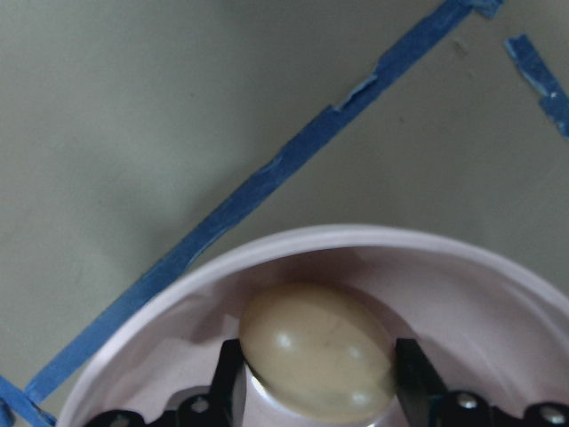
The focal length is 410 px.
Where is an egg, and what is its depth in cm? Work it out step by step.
Position in the image: (318, 351)
Edge pixels: (244, 353), (393, 353)
Size in pixels = 393 - 244 = 149 px
Real size ≈ 5.0 cm
Depth = focal length * real size / size in pixels = 410 * 5.0 / 149 = 13.8 cm
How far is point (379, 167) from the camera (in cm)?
15.5
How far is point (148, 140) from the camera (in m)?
0.15
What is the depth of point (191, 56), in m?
0.14
